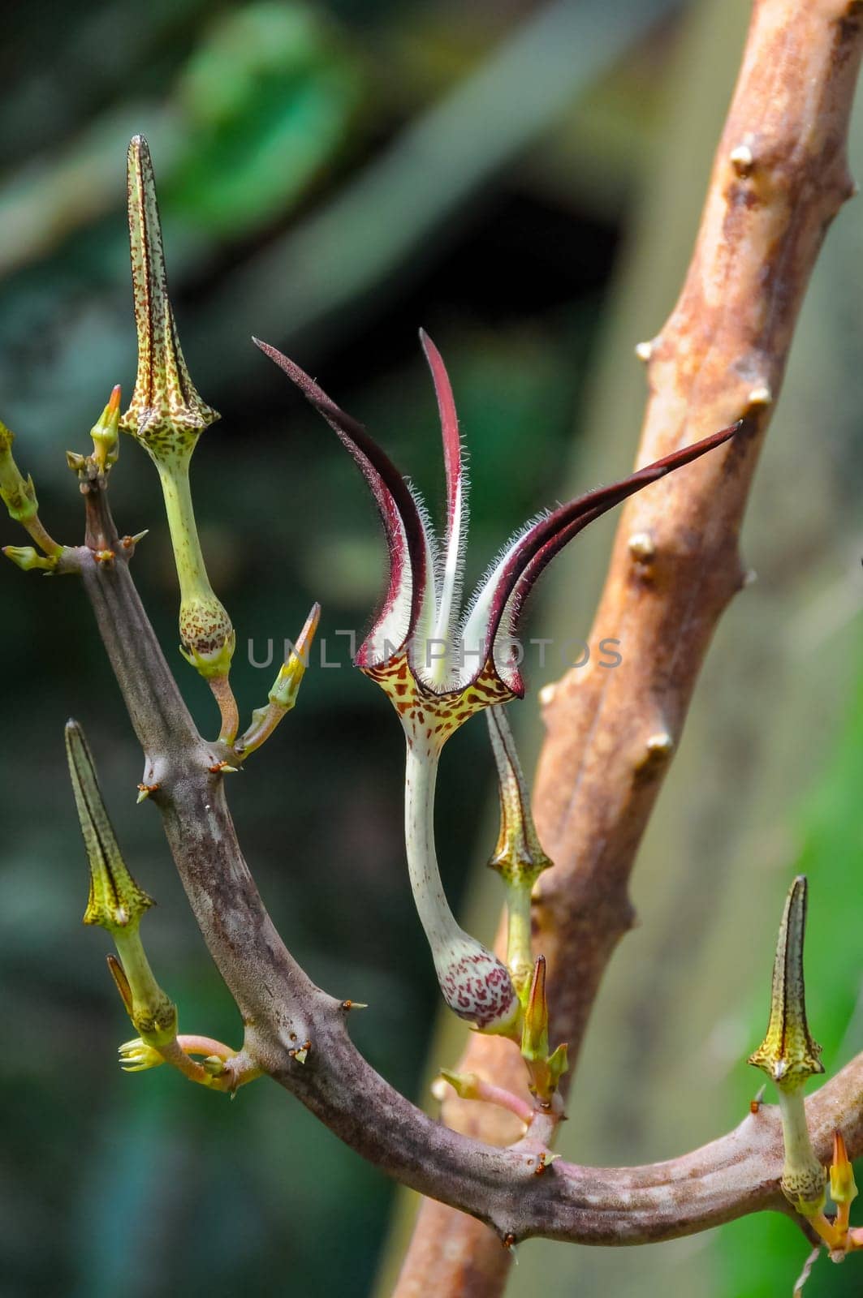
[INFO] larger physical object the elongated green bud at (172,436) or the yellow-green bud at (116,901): The elongated green bud.
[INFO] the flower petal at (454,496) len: 32 mm.
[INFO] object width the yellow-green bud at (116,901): 5 mm.
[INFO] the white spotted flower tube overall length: 64 mm.
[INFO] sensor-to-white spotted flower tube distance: 182 mm.
